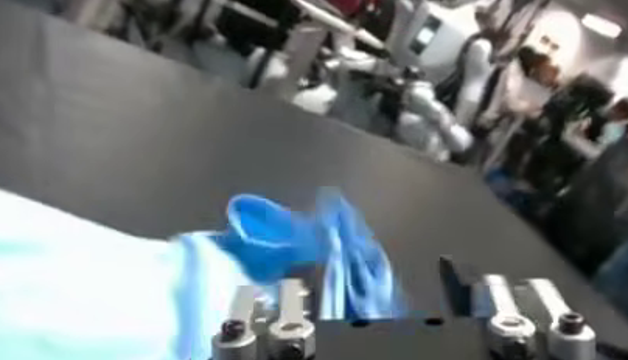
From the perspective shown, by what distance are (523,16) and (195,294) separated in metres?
2.537

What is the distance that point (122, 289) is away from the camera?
27.6cm

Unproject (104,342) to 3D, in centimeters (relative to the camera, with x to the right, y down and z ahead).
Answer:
(-9.4, 7.3, 24.5)

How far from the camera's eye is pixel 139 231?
12.75 inches

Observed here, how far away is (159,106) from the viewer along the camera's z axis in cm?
47.4

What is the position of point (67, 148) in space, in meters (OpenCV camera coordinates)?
(-0.164, -0.022, 0.358)

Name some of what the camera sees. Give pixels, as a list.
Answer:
- shirt [275, 233]

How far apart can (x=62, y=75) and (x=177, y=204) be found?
16.7 cm

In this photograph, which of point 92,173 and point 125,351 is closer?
point 125,351

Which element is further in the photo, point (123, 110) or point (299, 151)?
point (299, 151)

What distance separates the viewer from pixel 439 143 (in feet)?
6.709

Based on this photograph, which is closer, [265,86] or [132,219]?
[132,219]

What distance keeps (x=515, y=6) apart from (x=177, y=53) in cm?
197.9

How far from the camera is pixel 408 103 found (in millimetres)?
1652

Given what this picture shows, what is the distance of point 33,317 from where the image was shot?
24.0 cm

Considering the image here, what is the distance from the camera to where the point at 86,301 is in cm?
26.0

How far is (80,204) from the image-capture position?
12.57 inches

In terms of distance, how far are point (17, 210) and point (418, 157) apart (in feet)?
1.894
